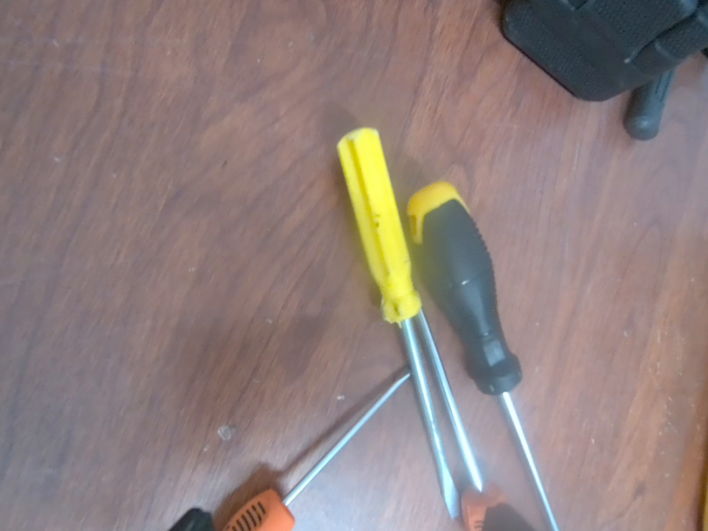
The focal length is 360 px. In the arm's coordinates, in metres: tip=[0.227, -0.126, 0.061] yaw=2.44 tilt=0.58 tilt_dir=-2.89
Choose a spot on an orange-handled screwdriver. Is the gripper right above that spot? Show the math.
Orange-handled screwdriver: pixel (257, 528)
Going straight down, the gripper lands at: (304, 443)
Gap right in the picture ~ -0.020 m
Gap up in the picture ~ -0.020 m
Picture right, in the arm's axes = (cos(yaw), sin(yaw)) = (cos(2.44), sin(2.44)) = (-0.764, 0.645)
Picture up, in the arm's axes = (-sin(yaw), cos(yaw)) = (-0.645, -0.764)
Move = gap right * picture right + gap up * picture up = -0.020 * (-0.764, 0.645) + (-0.020) * (-0.645, -0.764) = (0.028, 0.002) m
Target = tip + move = (0.227, -0.126) + (0.028, 0.002) = (0.255, -0.124) m
Length of the move = sqrt(0.028**2 + 0.002**2) = 0.028 m
Lined up (within 0.02 m)? 0.028 >= 0.02, so no
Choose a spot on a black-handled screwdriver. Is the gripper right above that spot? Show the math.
Black-handled screwdriver: pixel (454, 263)
Going straight down, the gripper lands at: (304, 443)
Gap right in the picture ~ 0.054 m
Gap up in the picture ~ 0.066 m
Picture right, in the arm's axes = (cos(yaw), sin(yaw)) = (cos(2.44), sin(2.44)) = (-0.764, 0.645)
Picture up, in the arm's axes = (-sin(yaw), cos(yaw)) = (-0.645, -0.764)
Move = gap right * picture right + gap up * picture up = 0.054 * (-0.764, 0.645) + 0.066 * (-0.645, -0.764) = (-0.084, -0.016) m
Target = tip + move = (0.227, -0.126) + (-0.084, -0.016) = (0.143, -0.142) m
Length of the move = sqrt((-0.084)**2 + (-0.016)**2) = 0.086 m
Lined up (within 0.02 m)? 0.086 >= 0.02, so no
